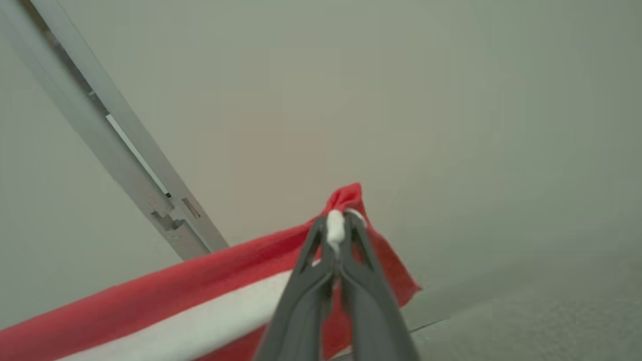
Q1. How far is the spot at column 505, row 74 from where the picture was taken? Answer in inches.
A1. 17.6 inches

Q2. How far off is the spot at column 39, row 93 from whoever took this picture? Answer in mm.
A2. 414 millimeters

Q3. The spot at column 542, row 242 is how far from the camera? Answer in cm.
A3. 54.3 centimeters

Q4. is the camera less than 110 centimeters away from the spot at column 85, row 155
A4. Yes

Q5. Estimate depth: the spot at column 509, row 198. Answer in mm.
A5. 518 millimeters

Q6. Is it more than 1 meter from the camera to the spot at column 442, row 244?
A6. No

